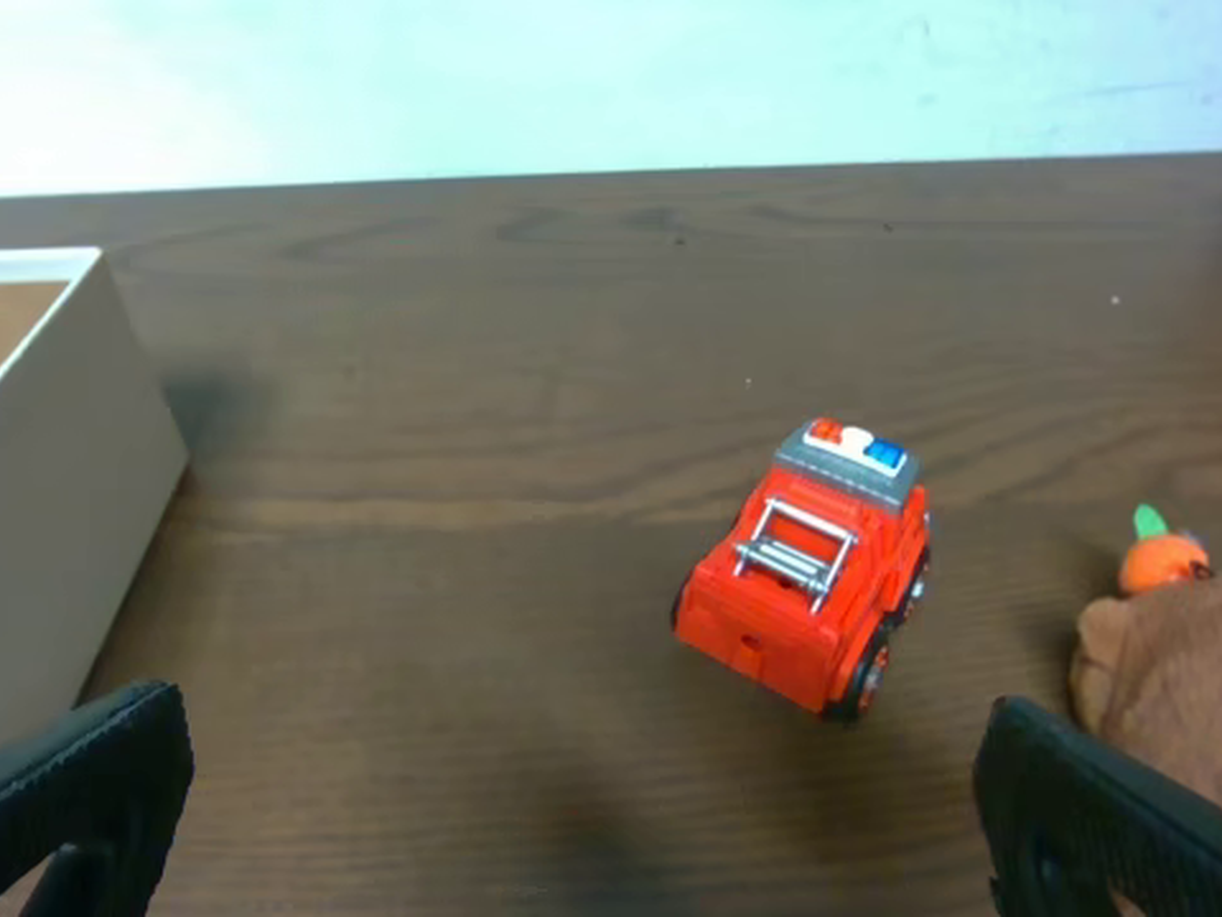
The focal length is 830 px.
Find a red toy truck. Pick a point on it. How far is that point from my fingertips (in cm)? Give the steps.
Where the fingertips would meet: pixel (568, 758), depth ≈ 9.5 cm
Red toy truck: pixel (800, 589), depth ≈ 23.4 cm
Ahead = object depth − fingertip depth = 23.4 − 9.5 = 13.9 cm
Right of the fingertips ≈ 6.5 cm
Down from the fingertips ≈ 0.3 cm
Total distance = √(ahead² + right² + down²) = √(13.9² + 6.5² + 0.3²) = 15.3 cm
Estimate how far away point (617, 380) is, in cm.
40.1
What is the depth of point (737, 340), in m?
0.42
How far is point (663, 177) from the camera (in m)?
0.58
